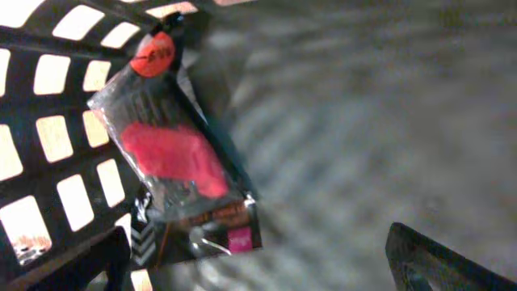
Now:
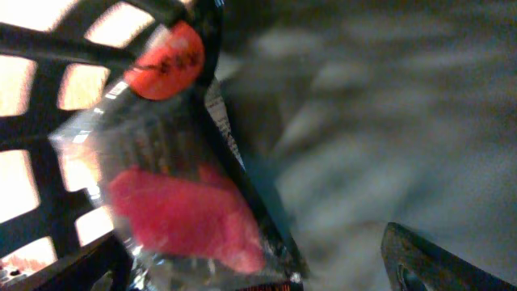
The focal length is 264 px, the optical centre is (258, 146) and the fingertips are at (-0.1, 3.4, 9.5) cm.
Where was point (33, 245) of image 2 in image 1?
[71, 178]
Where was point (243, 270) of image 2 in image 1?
[212, 190]
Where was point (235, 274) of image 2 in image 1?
[207, 192]
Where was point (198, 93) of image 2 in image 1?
[172, 74]
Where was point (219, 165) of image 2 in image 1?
[190, 120]
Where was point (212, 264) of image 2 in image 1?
[191, 185]
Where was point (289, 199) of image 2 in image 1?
[240, 144]
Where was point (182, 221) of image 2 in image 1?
[168, 155]
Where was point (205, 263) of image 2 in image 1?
[186, 185]
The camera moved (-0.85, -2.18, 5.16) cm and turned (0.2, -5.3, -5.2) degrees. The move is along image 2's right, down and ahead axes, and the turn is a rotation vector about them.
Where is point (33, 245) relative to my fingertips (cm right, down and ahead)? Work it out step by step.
In image 1: (71, 178)
Lens distortion: small
Without the rotation = (71, 178) rotated by (-0.2, 5.3, 5.2) degrees = (103, 162)
Disparity in y = 162 - 245 = -83 px
Pixels from centre = 162 - 146 = 16 px
Depth = (focal length * move down - pixels from centre * move ahead) / disparity = (264 * (-2.18) - 16 * 5.16) / (-83) = (-575.52 - 82.56) / (-83) = -658.08 / (-83) = 7.9 cm
Right of the camera = (x - centre x) * depth / focal length = (33 - 258) * 7.9 / 264 = -6.7 cm
Down from the camera = (y - centre y) * depth / focal length = (245 - 146) * 7.9 / 264 = 3.0 cm
Offset = (right, down, depth) - fingertips = (-6.7, 3.0, 7.9) - (-0.1, 3.4, 9.5) = (-6.6, -0.4, -1.6) cm
Between the fingers? no
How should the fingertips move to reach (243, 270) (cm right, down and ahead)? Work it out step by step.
In image 1: (212, 190)
Lens distortion: small
Without the rotation = (212, 190) rotated by (-0.2, 5.3, 5.2) degrees = (233, 187)
Disparity in y = 187 - 270 = -83 px
Pixels from centre = 187 - 146 = 41 px
Depth = (focal length * move down - pixels from centre * move ahead) / disparity = (264 * (-2.18) - 41 * 5.16) / (-83) = (-575.52 - 211.56) / (-83) = -787.08 / (-83) = 9.5 cm
Right of the camera = (x - centre x) * depth / focal length = (243 - 258) * 9.5 / 264 = -0.5 cm
Down from the camera = (y - centre y) * depth / focal length = (270 - 146) * 9.5 / 264 = 4.5 cm
Offset = (right, down, depth) - fingertips = (-0.5, 4.5, 9.5) - (-0.1, 3.4, 9.5) = (-0.4, 1.1, 0.0) cm
Between the fingers? maybe
